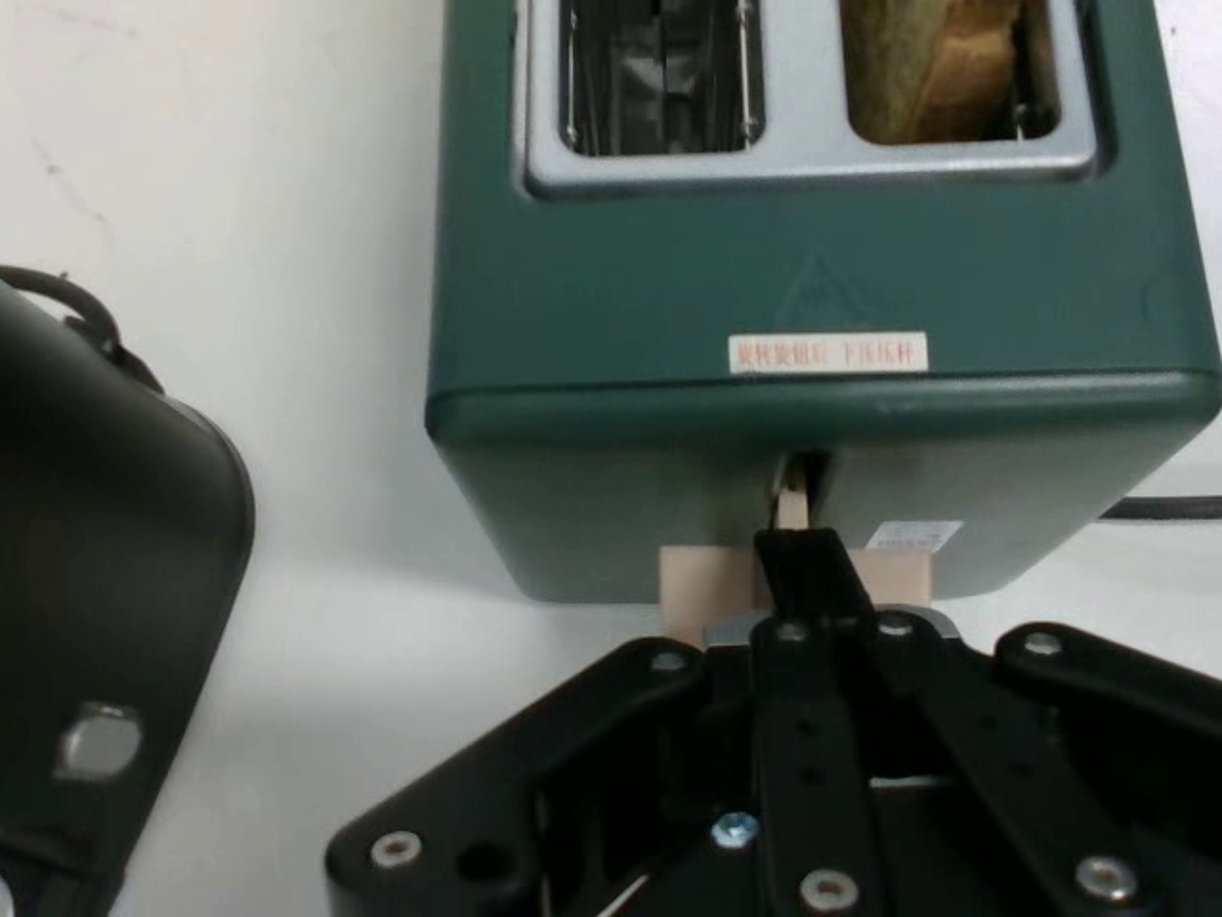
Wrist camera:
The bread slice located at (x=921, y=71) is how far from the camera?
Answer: 210 mm.
